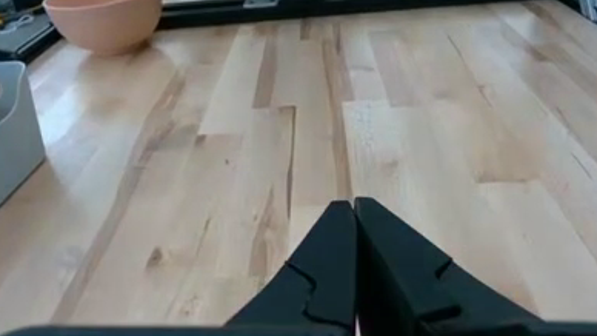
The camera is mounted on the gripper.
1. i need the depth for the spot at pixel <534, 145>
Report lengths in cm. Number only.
37.9
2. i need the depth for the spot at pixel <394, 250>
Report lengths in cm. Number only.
8.0
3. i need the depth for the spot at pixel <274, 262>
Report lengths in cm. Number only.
30.4
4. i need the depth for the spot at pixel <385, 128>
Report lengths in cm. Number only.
42.4
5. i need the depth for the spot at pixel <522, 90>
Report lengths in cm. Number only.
45.7
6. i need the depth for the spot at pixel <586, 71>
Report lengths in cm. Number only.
48.0
